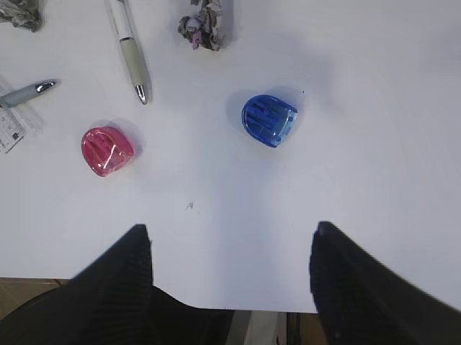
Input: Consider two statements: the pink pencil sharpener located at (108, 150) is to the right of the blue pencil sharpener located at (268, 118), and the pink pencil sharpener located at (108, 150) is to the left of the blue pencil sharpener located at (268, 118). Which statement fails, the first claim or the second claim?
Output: the first claim
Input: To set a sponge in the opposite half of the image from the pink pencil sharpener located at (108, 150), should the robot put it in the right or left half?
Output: right
